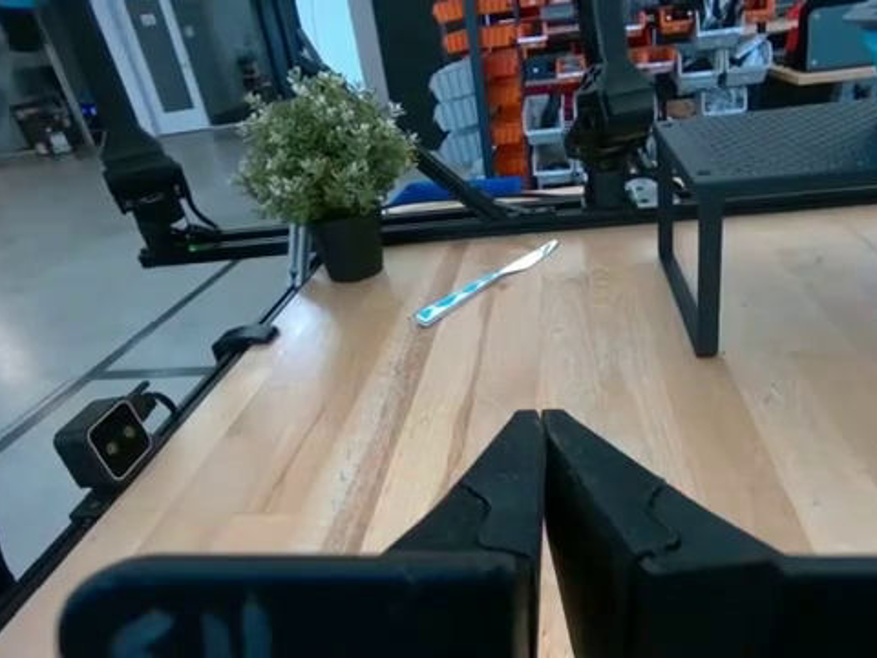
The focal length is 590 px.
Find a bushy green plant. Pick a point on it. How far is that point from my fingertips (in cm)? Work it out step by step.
Where the fingertips would meet: at (536, 432), depth ≈ 10.9 cm
Bushy green plant: at (327, 158), depth ≈ 57.9 cm
Forward = object depth - fingertip depth = 57.9 - 10.9 = 47.0 cm
Right of the fingertips ≈ -16.0 cm
Down from the fingertips ≈ -19.0 cm
Straight-line distance = √(forward² + right² + down²) = √(47.0² + (-16.0)² + (-19.0)²) = 53.2 cm
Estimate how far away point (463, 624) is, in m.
0.04
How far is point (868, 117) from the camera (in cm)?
47.2
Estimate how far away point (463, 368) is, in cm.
47.9
